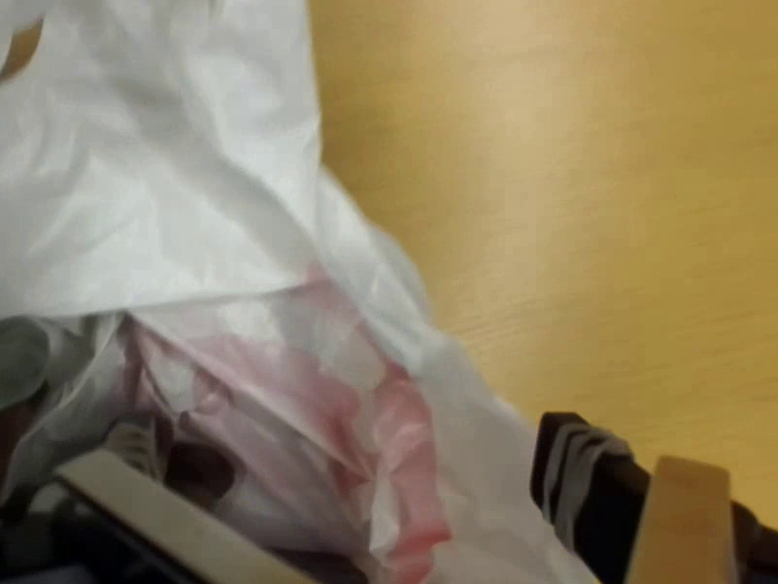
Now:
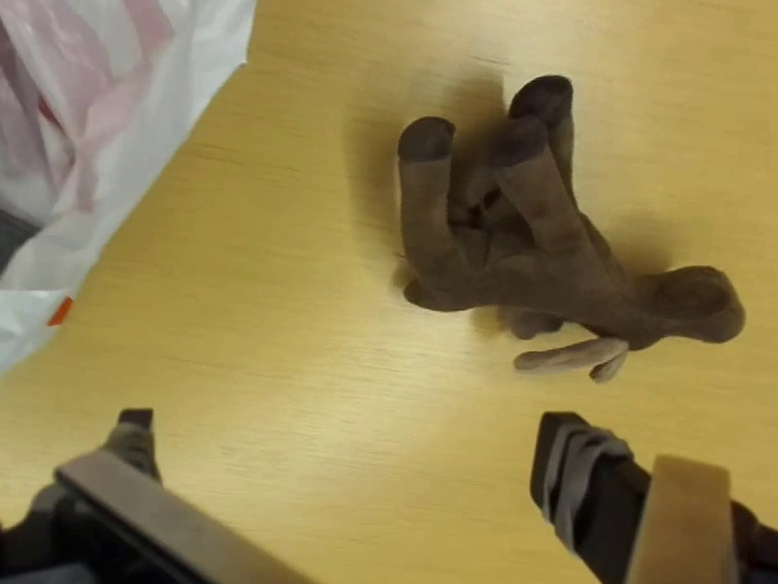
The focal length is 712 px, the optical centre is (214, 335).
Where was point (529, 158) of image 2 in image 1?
out of view
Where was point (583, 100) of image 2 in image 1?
out of view
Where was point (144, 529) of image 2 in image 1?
on the gripper
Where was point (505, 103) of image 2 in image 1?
out of view
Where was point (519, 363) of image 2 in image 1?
out of view
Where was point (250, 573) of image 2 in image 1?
on the gripper
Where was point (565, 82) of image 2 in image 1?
out of view
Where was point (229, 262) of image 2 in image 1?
hidden
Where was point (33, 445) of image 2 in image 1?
out of view
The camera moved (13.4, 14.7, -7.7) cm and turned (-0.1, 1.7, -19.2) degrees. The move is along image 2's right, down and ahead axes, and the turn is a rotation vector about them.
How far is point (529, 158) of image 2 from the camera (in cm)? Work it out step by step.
Match in image 1: out of view, so can't triangulate
Estimated depth ≈ 36.6 cm
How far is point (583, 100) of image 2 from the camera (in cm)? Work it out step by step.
Match in image 1: out of view, so can't triangulate
Estimated depth ≈ 41.8 cm
